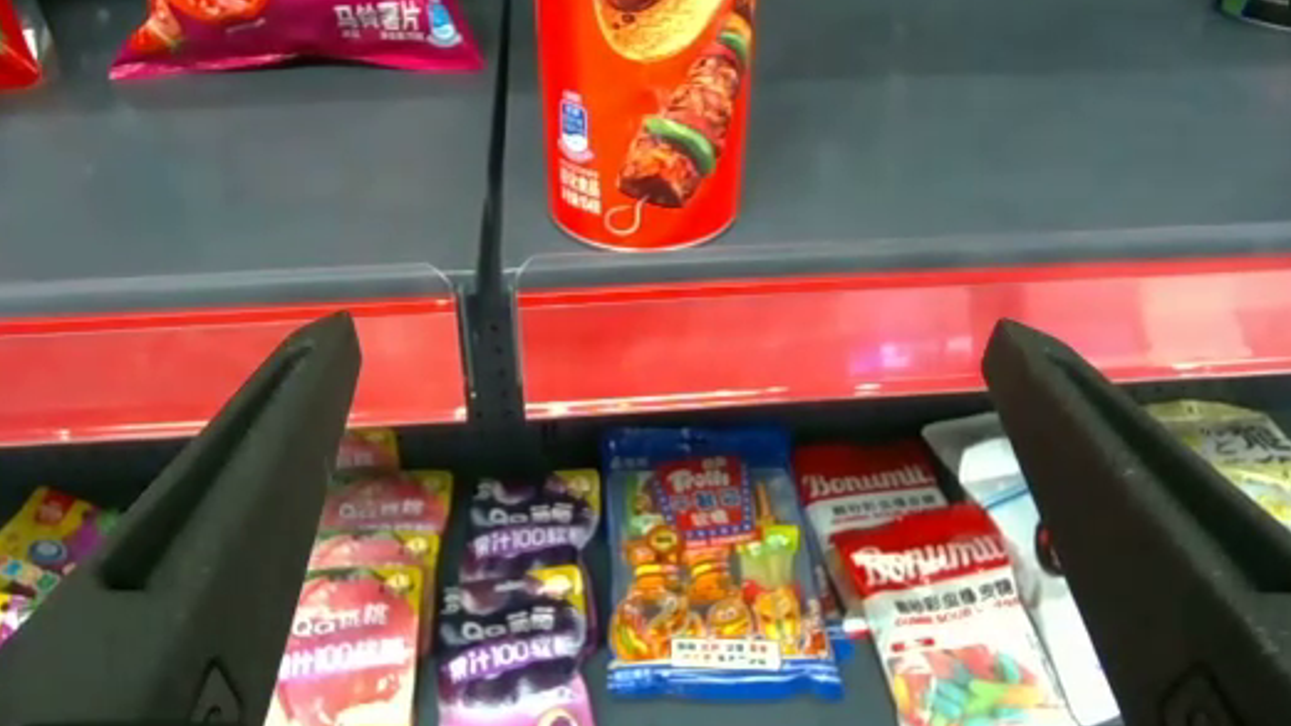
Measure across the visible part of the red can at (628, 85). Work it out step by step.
Actual span: about 6.1 cm
Opposite edges: (541, 85), (749, 85)
Span in the image = 749 - 541 = 208 px
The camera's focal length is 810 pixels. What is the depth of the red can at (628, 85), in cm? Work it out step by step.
Depth = focal length * actual span / span in the image = 810 * 6.1 / 208 = 23.8 cm
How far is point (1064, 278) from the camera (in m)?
0.250
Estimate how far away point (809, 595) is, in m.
0.604
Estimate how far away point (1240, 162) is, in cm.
30.0
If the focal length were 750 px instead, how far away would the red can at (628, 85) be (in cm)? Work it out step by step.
Depth = focal length * actual span / span in the image = 750 * 6.1 / 208 = 22.0 cm
